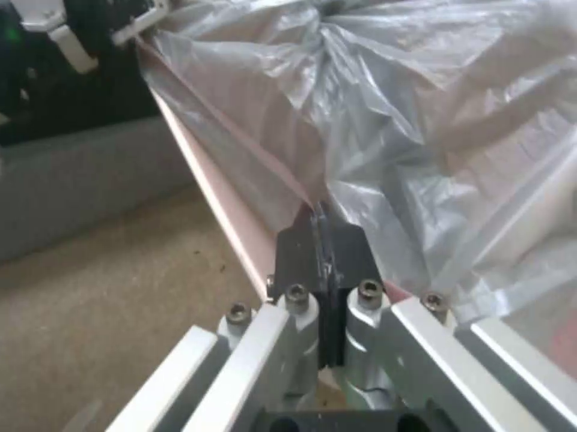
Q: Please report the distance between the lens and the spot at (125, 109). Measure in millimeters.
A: 631 mm
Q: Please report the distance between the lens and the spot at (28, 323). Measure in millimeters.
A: 570 mm
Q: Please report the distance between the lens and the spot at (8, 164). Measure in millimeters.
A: 551 mm
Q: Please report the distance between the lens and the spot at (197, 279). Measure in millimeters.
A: 675 mm
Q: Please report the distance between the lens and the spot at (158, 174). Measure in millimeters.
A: 742 mm
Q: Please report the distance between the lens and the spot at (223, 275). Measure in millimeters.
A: 689 mm
